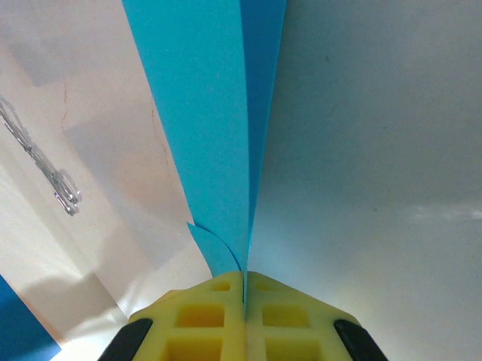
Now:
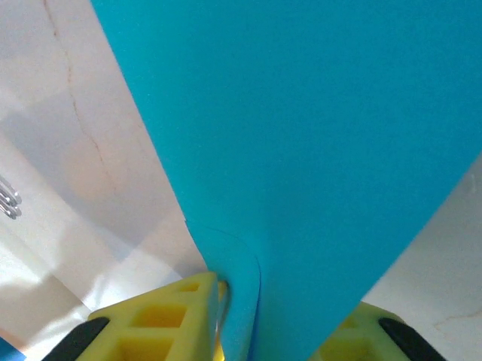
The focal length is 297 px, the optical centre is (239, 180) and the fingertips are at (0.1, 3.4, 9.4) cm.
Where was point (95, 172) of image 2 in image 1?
[156, 174]
